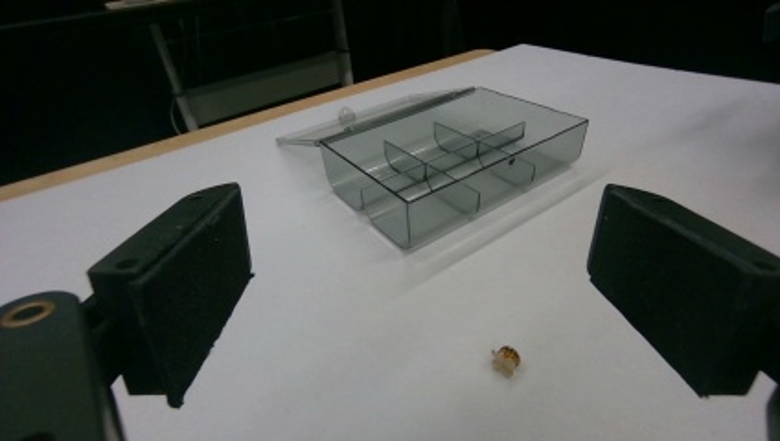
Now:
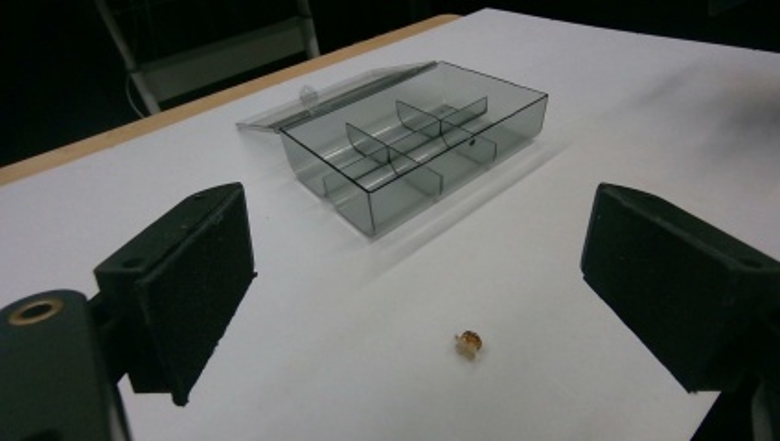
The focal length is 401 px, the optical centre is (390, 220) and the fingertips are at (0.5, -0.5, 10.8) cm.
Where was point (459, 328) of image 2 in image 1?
[496, 343]
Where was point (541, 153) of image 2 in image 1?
[580, 178]
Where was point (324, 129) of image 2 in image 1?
[363, 146]
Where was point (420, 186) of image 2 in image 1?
[456, 204]
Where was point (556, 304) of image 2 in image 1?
[599, 325]
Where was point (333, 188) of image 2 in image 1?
[370, 200]
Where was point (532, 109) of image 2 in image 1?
[571, 133]
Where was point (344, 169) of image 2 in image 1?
[383, 182]
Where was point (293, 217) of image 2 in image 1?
[327, 228]
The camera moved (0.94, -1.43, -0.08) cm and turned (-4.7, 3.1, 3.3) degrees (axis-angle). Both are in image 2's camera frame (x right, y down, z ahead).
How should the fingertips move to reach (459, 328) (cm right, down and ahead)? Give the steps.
Match in image 1: (496, 343)
Lens distortion: small
With the camera's turn undone = (496, 343) rotated by (4.7, -3.1, -3.3) degrees = (477, 301)
Shift in y = 301 - 328 = -27 px
Pixels from centre = 301 - 220 = 81 px
Depth = (focal length * move down - pixels from centre * move ahead) / shift = (401 * (-1.43) - 81 * (-0.08)) / (-27) = (-573.43 - (-6.48)) / (-27) = -566.95 / (-27) = 21.0 cm
Right of the camera = (x - centre x) * depth / focal length = (459 - 390) * 21.0 / 401 = 3.6 cm
Down from the camera = (y - centre y) * depth / focal length = (328 - 220) * 21.0 / 401 = 5.7 cm
Offset = (right, down, depth) - fingertips = (3.6, 5.7, 21.0) - (0.5, -0.5, 10.8) = (3.1, 6.2, 10.2) cm
Would the fingertips close on that exact spot? no
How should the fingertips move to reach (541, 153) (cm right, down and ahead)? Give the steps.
Match in image 1: (580, 178)
Lens distortion: small
With the camera's turn undone = (580, 178) rotated by (4.7, -3.1, -3.3) degrees = (553, 136)
Shift in y = 136 - 153 = -17 px
Pixels from centre = 136 - 220 = -84 px
Depth = (focal length * move down - pixels from centre * move ahead) / shift = (401 * (-1.43) - (-84) * (-0.08)) / (-17) = (-573.43 - 6.72) / (-17) = -580.15 / (-17) = 34.1 cm
Right of the camera: about 13.0 cm
Down from the camera: about -5.8 cm
Offset = (right, down, depth) - fingertips = (13.0, -5.8, 34.1) - (0.5, -0.5, 10.8) = (12.5, -5.3, 23.3) cm
Would the fingertips close on that exact spot? no
